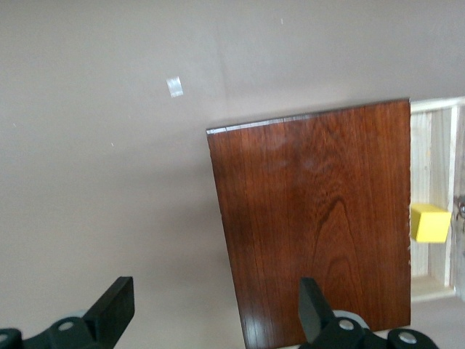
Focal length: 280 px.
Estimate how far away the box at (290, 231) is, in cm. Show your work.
True span ≈ 25.1 cm
Endpoints: (226, 241), (408, 213)
Apparent span = √((408 − 226)² + (241 − 213)²) = 184 px
Depth = focal length × true span / apparent span = 280 × 25.1 / 184 = 38.2 cm
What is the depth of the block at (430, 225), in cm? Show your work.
True span ≈ 6.2 cm
Endpoints: (430, 204), (430, 243)
Apparent span = 243 − 204 = 39 px
Depth = focal length × true span / apparent span = 280 × 6.2 / 39 = 44.5 cm
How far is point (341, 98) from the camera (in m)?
0.542
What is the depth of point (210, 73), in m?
0.523
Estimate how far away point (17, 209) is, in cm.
57.0
